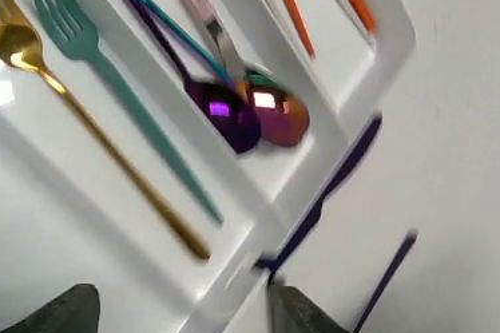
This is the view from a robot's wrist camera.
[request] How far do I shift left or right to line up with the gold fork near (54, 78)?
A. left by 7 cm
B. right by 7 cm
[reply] A. left by 7 cm
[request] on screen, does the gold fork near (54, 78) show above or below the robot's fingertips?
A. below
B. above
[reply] B. above
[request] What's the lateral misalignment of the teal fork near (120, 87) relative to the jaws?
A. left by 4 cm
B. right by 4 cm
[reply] A. left by 4 cm
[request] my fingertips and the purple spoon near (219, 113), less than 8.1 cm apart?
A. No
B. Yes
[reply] A. No
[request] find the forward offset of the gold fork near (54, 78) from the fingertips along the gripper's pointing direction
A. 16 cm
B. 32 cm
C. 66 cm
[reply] A. 16 cm
